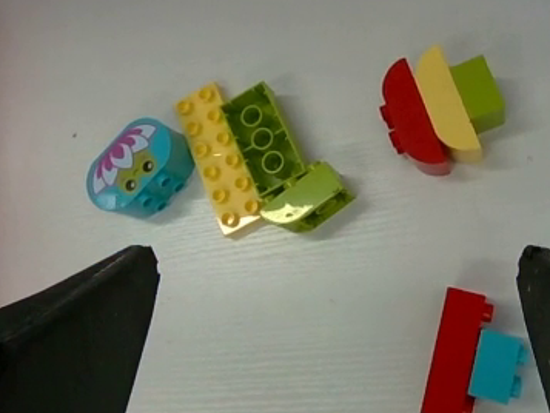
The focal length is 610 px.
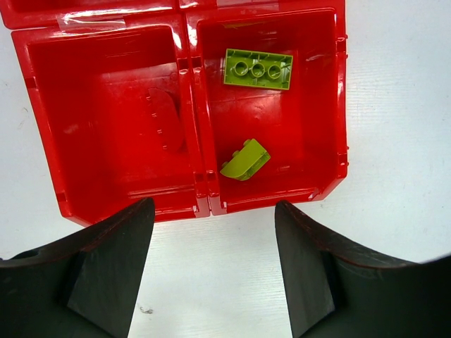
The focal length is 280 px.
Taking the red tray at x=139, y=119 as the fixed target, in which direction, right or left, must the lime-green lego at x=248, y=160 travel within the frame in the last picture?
left

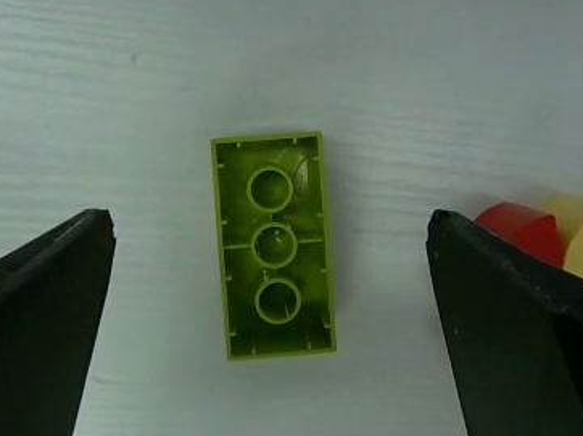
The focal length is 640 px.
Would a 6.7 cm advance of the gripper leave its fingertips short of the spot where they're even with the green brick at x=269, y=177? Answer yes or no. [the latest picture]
No.

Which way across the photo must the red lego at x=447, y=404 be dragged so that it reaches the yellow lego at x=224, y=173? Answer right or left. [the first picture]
left

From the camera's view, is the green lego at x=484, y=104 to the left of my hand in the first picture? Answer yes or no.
No.

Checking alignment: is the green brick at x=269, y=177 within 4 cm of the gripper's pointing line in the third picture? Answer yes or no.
Yes.

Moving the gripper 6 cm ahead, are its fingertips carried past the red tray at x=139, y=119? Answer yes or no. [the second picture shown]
No.

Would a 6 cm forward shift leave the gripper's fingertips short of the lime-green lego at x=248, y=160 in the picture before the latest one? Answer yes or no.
Yes.

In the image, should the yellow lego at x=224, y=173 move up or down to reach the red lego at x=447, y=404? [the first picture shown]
down

